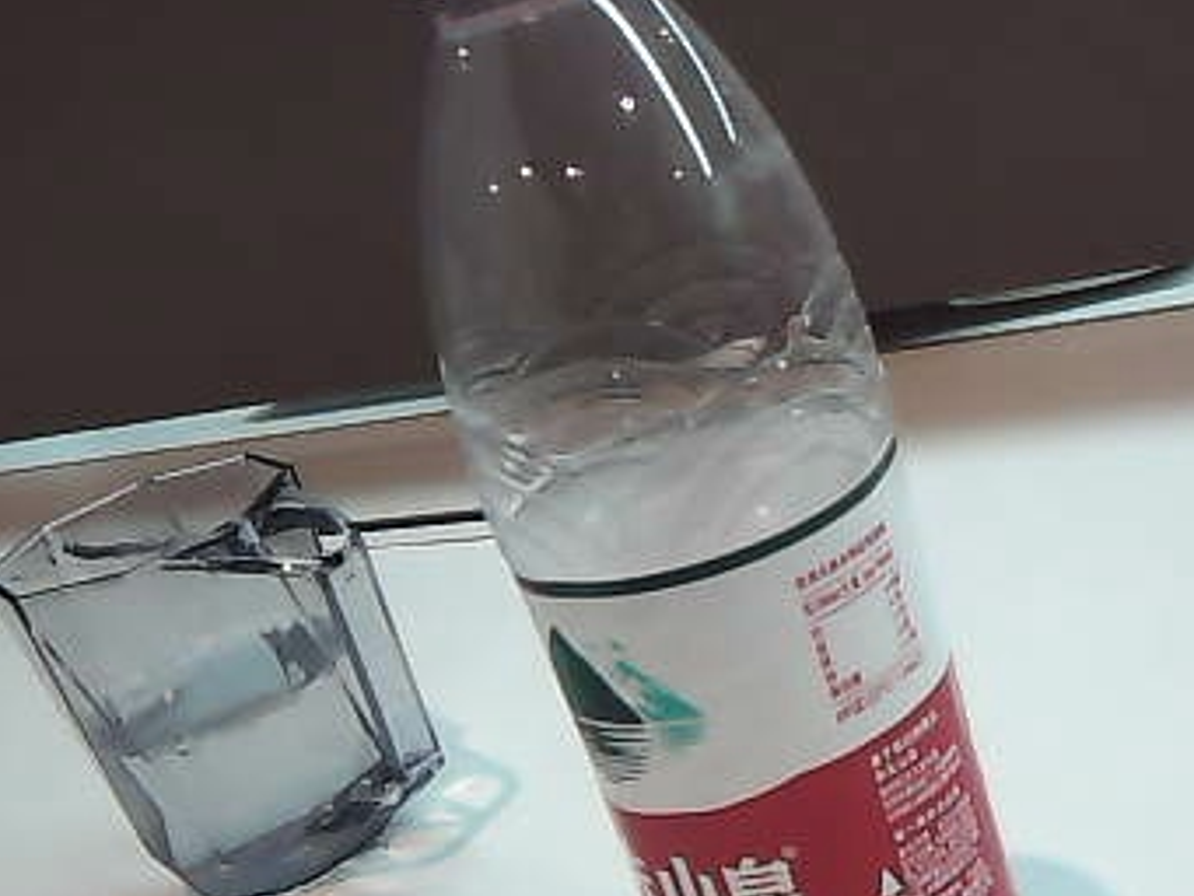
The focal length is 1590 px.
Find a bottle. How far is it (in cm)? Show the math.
Pixel: (719, 544)
Edge pixels: (508, 566), (894, 438)
Apparent size = √((894 − 508)² + (566 − 438)²) = 407 px
Real size ≈ 6.1 cm
Depth = focal length × real size ÷ apparent size = 1590 × 6.1 ÷ 407 = 23.8 cm
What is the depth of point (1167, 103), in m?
0.589
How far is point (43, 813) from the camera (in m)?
0.528
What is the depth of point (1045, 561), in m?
0.480
